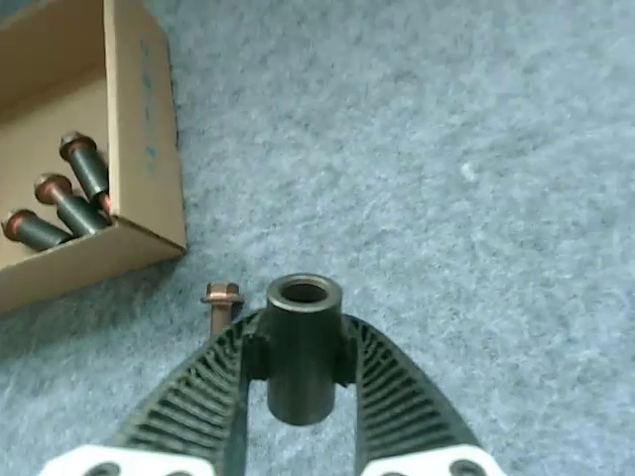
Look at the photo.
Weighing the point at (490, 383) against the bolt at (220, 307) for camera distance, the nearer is the point at (490, 383).
